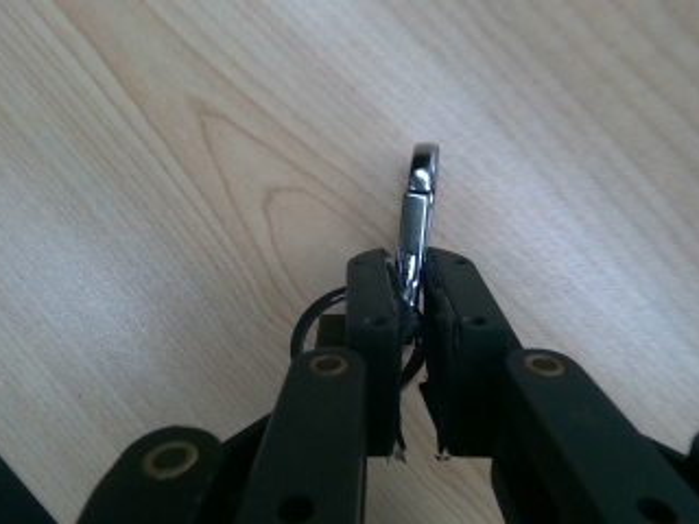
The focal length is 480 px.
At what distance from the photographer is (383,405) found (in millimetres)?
78

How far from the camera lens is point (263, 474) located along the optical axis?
0.172 feet

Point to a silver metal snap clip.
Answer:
(418, 212)

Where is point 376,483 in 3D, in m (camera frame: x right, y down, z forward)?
(0.007, 0.058, 0.123)

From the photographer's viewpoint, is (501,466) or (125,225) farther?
(125,225)

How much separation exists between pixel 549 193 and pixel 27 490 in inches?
6.21

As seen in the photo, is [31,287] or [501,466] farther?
[31,287]

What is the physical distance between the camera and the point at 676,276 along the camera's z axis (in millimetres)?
121

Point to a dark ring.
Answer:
(311,319)

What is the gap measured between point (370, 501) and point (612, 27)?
0.14 m

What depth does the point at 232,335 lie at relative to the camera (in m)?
0.13

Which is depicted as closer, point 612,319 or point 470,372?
point 470,372

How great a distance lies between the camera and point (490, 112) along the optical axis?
0.12m

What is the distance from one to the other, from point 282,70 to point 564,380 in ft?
0.34

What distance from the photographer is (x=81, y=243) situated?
128 mm

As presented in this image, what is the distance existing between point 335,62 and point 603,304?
0.10m

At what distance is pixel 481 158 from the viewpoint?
0.12 meters

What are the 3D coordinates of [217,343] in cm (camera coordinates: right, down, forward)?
(-3.4, 2.1, 12.6)

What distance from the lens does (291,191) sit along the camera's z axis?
12.6 cm
